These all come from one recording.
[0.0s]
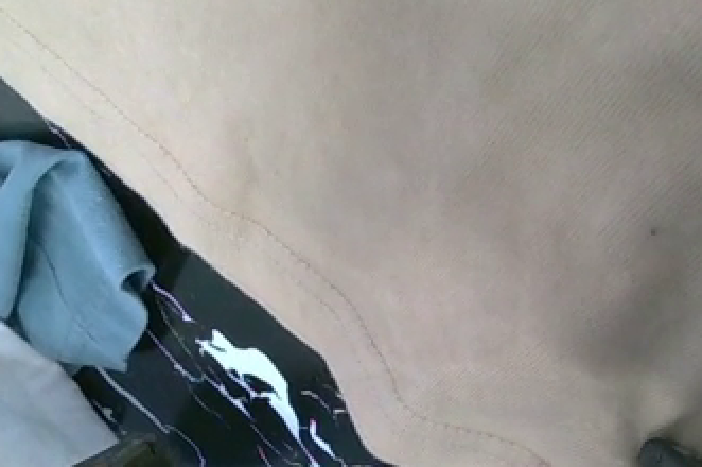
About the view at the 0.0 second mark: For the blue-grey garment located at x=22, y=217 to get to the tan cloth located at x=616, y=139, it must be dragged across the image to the right.
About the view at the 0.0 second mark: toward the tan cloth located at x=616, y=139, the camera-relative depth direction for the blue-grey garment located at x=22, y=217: closer
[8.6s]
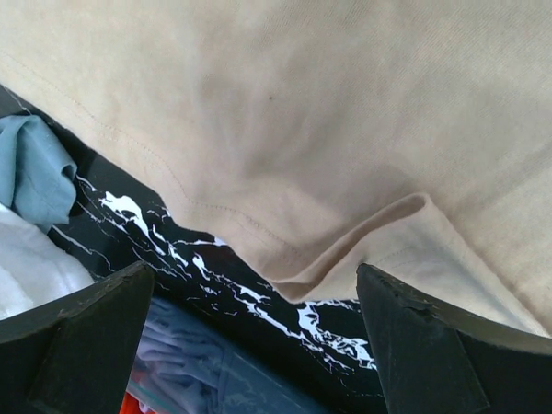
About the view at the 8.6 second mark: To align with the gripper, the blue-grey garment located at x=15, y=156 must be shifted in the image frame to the right.
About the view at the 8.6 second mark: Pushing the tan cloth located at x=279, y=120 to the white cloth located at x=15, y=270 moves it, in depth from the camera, farther
